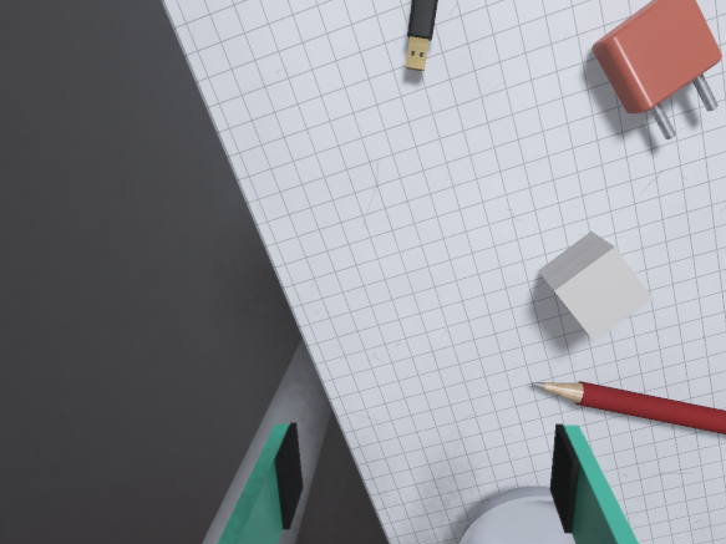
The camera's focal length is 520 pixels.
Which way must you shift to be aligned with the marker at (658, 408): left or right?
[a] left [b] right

b

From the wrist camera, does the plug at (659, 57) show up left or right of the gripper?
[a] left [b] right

b

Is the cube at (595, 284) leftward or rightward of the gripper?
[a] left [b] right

b

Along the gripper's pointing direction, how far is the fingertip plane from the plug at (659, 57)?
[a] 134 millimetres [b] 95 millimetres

b

